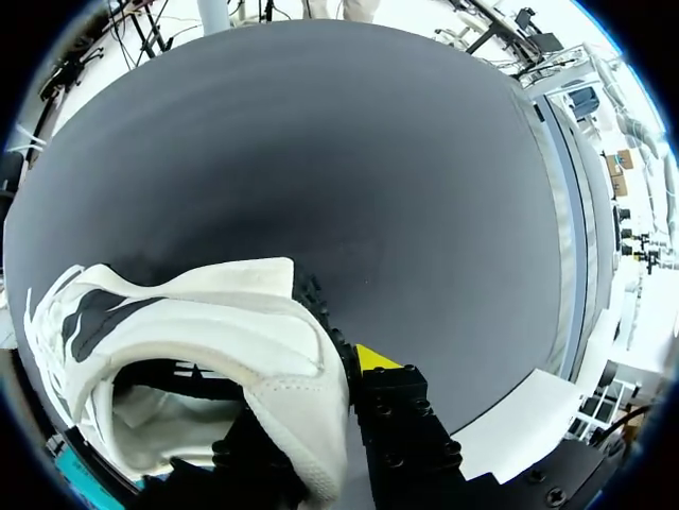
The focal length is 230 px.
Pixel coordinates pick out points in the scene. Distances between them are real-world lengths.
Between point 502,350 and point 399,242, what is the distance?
24.9 centimetres

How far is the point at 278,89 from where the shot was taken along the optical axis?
0.181 m

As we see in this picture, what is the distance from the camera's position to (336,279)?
7.75 inches

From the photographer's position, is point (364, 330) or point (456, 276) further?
point (456, 276)

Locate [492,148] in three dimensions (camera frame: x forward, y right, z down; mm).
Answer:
(246, 233, -168)

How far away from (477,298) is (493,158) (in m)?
0.203

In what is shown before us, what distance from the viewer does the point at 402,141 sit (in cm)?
21.1

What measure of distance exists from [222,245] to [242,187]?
2.13 inches

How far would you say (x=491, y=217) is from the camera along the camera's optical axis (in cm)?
24.0

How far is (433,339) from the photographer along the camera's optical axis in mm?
221

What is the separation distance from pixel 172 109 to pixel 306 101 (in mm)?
155

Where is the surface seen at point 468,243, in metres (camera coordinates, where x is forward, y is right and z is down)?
(0.230, 0.153, -0.019)

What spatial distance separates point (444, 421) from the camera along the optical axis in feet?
0.763

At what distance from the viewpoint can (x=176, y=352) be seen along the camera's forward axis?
6.3 centimetres

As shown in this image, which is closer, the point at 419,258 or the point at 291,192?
the point at 291,192

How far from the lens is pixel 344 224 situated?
198 mm

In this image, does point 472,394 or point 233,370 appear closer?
point 233,370

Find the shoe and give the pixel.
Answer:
[191,319]
